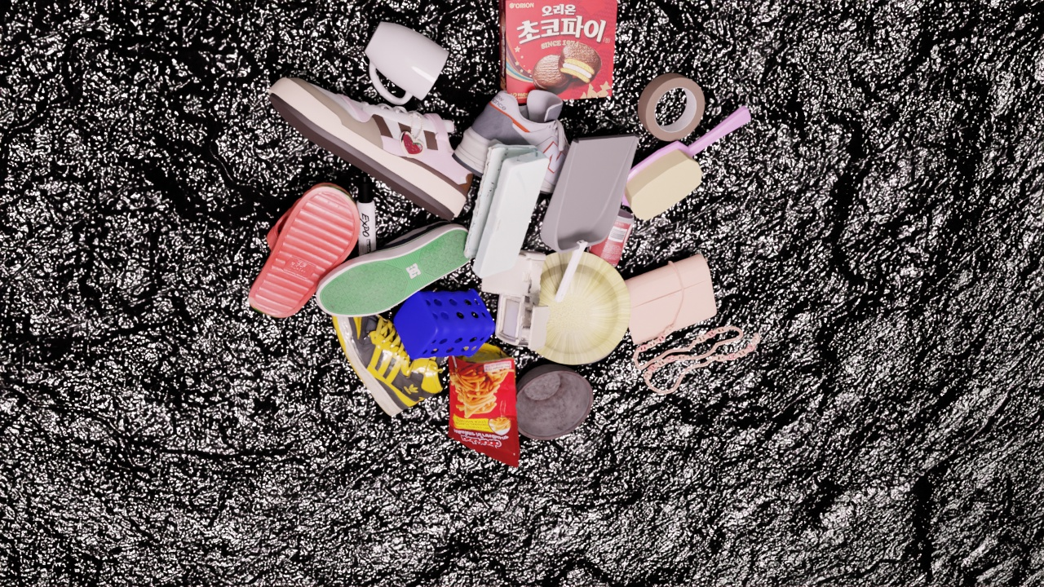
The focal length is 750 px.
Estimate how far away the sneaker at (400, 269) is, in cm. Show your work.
Edges: (318, 305), (467, 234)
True size across the view: about 23.8 cm
Apparent size = sqrt((467 - 318)^2 + (305 - 234)^2) = 165 px
Depth = focal length * true size / apparent size = 750 * 23.8 / 165 = 108.2 cm
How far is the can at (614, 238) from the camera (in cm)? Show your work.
Edges: (629, 211), (601, 258)
True size across the view: about 8.6 cm
Apparent size = sqrt((629 - 601)^2 + (258 - 211)^2) = 55 px
Depth = focal length * true size / apparent size = 750 * 8.6 / 55 = 117.3 cm
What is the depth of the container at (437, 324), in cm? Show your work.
Edges: (394, 327), (494, 321)
True size across the view: about 14.9 cm
Apparent size = sqrt((494 - 394)^2 + (327 - 321)^2) = 100 px
Depth = focal length * true size / apparent size = 750 * 14.9 / 100 = 111.8 cm
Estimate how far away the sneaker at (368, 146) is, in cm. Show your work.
Edges: (276, 81), (467, 196)
True size across the view: about 29.4 cm
Apparent size = sqrt((467 - 276)^2 + (196 - 81)^2) = 223 px
Depth = focal length * true size / apparent size = 750 * 29.4 / 223 = 98.9 cm
